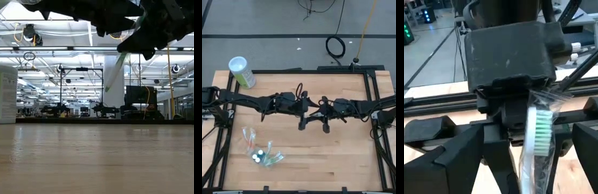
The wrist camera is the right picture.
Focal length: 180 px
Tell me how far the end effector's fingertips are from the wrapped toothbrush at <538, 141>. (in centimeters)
1 cm
